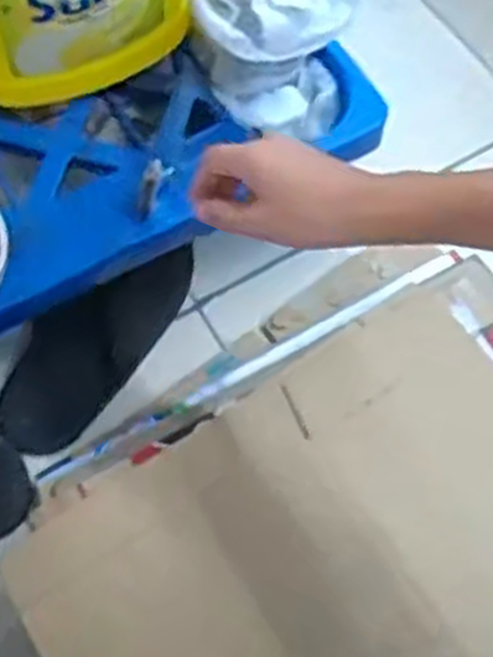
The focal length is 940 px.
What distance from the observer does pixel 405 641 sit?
2.360 feet

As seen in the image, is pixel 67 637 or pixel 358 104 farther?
pixel 358 104

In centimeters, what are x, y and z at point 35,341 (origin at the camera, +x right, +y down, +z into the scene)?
(-18.6, 1.1, 82.1)

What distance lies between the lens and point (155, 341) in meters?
0.85

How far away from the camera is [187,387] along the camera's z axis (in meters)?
0.85

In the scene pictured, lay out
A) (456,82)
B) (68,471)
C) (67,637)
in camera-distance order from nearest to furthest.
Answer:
1. (67,637)
2. (68,471)
3. (456,82)

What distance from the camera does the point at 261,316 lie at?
34.67 inches

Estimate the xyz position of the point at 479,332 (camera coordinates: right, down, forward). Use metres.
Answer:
(0.193, 0.002, 0.816)

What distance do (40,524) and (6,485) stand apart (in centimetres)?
7.7

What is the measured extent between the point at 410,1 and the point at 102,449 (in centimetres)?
59.1

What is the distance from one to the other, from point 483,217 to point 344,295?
1.191 ft

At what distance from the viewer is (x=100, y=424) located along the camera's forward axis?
84.1cm

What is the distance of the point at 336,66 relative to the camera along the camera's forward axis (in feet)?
2.68

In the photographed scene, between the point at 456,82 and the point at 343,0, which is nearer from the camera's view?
the point at 343,0

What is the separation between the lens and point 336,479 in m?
0.77

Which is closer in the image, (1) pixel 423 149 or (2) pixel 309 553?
(2) pixel 309 553

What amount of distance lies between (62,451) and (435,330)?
1.091ft

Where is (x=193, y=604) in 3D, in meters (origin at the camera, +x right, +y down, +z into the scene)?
(-0.040, 0.201, 0.716)

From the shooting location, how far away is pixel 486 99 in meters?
1.02

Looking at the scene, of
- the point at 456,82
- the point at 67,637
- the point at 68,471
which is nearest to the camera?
the point at 67,637

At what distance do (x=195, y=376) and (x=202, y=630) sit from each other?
0.23 metres

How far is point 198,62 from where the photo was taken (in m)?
0.82
